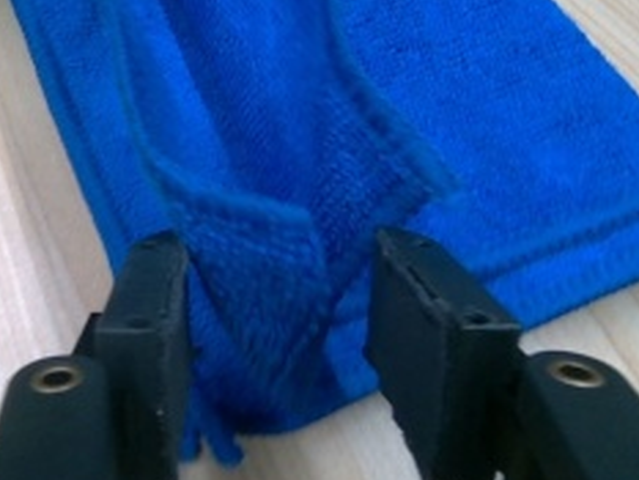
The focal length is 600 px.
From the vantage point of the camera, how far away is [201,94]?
0.143m

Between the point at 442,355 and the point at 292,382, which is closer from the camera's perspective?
the point at 442,355

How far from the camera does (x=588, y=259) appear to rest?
0.485ft

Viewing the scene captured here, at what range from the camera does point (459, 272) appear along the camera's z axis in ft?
0.280

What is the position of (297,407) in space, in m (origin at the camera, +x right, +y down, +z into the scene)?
(-0.004, 0.031, 0.113)

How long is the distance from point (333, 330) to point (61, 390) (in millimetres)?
63

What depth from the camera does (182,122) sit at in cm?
13.6

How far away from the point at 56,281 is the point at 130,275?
2.62 inches

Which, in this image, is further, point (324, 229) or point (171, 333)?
point (324, 229)

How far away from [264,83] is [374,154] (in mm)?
45

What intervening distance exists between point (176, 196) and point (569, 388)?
68mm

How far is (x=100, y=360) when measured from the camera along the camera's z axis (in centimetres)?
6.6

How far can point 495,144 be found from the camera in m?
0.159

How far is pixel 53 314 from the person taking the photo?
0.132 m

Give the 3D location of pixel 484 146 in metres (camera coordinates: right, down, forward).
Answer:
(0.041, -0.024, 0.159)

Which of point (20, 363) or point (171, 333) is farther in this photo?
point (20, 363)

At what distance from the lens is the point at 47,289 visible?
0.442 feet

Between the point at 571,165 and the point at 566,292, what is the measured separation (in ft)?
0.106

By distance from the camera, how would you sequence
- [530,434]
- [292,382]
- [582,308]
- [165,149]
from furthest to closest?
[582,308], [165,149], [292,382], [530,434]

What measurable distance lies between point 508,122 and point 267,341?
0.097m

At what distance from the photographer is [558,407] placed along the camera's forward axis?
0.065m

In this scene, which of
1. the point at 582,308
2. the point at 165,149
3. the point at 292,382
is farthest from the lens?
the point at 582,308

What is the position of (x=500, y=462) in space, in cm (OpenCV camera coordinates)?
(2.1, 2.7, 7.6)
